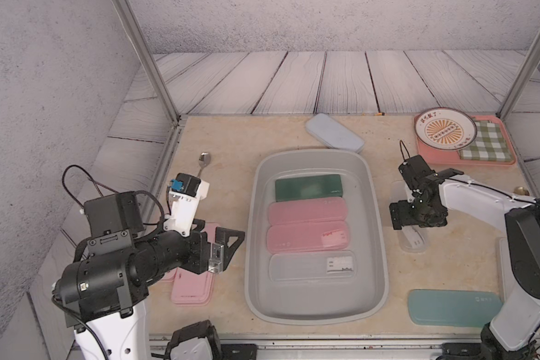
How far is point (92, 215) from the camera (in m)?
0.442
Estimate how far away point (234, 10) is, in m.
0.979
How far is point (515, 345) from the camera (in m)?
0.614
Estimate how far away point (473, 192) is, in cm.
61.3
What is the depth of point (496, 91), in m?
1.201
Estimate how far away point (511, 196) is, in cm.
56.2
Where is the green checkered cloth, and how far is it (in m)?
(489, 143), 1.131 m
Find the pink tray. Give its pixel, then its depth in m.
(491, 139), 1.149 m
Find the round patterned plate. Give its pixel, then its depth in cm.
(439, 128), 117.8 cm
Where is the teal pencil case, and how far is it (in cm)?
(433, 307), 82.9 cm
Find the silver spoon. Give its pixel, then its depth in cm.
(204, 157), 110.1 cm
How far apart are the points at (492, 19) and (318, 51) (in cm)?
51.3
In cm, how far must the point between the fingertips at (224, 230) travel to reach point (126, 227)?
19.6
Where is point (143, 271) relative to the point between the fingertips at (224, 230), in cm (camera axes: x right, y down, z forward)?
-4.0, -0.5, -21.2
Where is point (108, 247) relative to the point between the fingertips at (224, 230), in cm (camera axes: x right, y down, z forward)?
-9.4, -2.8, -19.3
